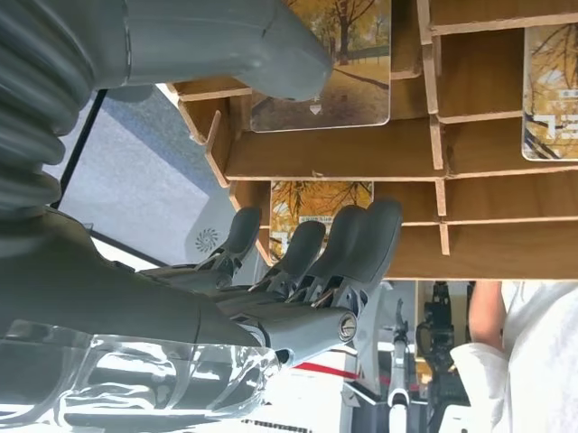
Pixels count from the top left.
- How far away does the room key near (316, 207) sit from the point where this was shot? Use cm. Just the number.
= 19.7
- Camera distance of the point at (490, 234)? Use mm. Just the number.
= 188
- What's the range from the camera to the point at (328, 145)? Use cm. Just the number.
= 18.6
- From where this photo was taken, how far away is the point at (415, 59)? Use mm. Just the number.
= 139
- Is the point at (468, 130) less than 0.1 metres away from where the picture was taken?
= Nope.
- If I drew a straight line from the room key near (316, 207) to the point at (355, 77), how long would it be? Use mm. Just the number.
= 73
